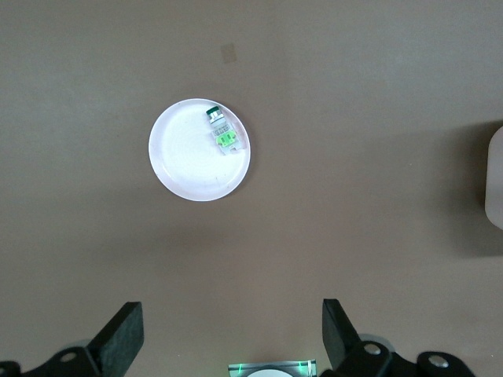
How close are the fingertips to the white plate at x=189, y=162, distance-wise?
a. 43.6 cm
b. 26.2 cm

a.

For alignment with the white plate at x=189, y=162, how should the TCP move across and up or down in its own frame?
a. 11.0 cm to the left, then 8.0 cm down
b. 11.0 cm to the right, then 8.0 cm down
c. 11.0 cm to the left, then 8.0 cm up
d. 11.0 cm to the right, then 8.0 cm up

c.

